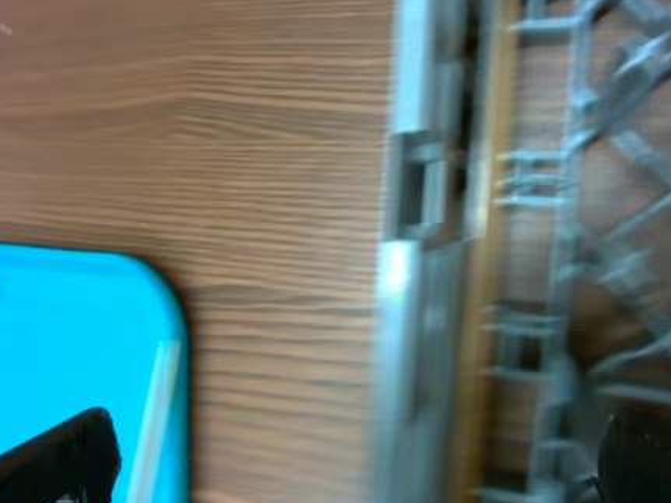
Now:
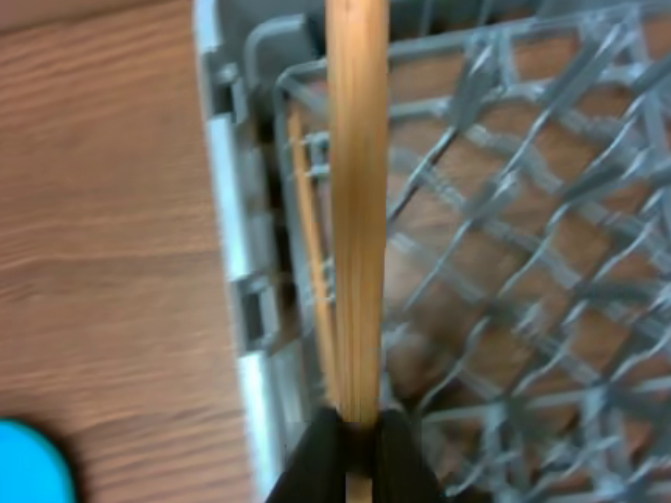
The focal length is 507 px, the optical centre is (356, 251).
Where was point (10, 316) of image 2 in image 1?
[151, 152]
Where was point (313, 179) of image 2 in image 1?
[522, 40]
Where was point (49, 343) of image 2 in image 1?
[183, 188]
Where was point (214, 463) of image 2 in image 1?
[326, 361]
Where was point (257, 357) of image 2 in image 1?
[407, 247]
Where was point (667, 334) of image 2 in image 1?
out of view
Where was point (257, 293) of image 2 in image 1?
[424, 164]
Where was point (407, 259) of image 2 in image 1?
[631, 170]
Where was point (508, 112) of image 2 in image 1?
out of view
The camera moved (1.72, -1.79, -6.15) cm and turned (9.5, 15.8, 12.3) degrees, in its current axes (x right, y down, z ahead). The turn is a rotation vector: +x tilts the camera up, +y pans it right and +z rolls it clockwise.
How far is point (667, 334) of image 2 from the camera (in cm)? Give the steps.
Match in image 1: out of view, so can't triangulate
Depth ≈ 26.8 cm
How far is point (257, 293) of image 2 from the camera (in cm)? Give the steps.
Match in image 1: (424, 164)
Lens distortion: small
Without the rotation = (424, 164) rotated by (-9.5, -15.8, -12.3) degrees = (273, 251)
Shift in y = 251 − 293 = -42 px
Pixels from centre = 251 − 251 = 0 px
Depth = (focal length × move down − pixels from centre × move ahead) / shift = (507 × (-1.79) − 0 × (-6.15)) / (-42) = (-907.53 − 0) / (-42) = -907.53 / (-42) = 21.6 cm
